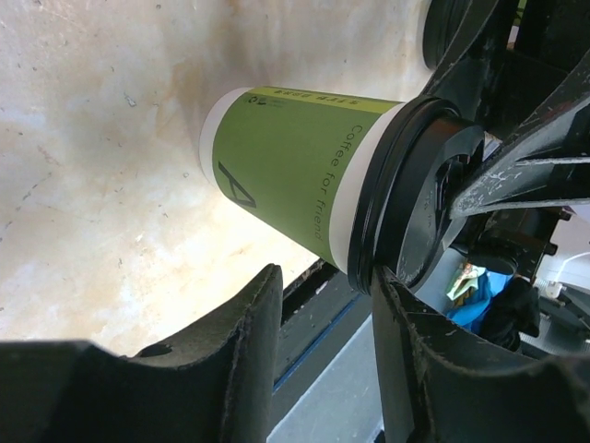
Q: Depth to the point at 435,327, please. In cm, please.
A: The camera is 8.5 centimetres from the point at 435,327.
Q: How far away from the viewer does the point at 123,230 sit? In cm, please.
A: 19.4 centimetres.
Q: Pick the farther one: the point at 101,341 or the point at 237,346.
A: The point at 101,341 lies farther out.
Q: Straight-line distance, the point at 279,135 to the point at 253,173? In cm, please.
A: About 2.1 centimetres, straight-line.
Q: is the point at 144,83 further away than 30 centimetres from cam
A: No.
